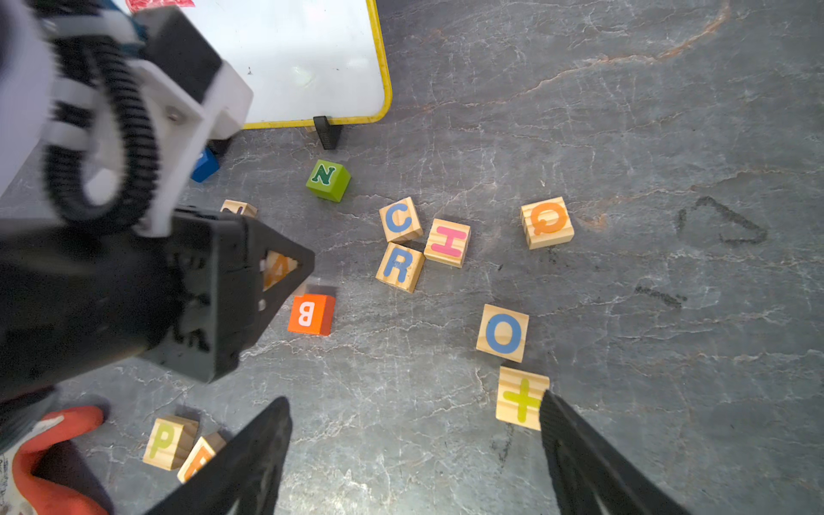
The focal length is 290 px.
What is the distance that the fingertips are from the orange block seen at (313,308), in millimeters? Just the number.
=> 158
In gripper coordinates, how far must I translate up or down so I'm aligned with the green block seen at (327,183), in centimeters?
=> 2 up
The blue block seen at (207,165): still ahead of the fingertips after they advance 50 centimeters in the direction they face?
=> No
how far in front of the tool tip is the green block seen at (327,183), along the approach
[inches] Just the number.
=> 8
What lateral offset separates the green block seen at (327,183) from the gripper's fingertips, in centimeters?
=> 8 to the left
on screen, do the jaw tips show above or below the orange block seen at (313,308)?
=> Below
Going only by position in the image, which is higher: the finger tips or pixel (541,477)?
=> The finger tips
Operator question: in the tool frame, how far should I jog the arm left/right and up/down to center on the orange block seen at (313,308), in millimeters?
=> 82 to the left; 53 down
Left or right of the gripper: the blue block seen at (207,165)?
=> left
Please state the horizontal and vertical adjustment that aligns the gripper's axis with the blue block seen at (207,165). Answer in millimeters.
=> 234 to the left; 24 up
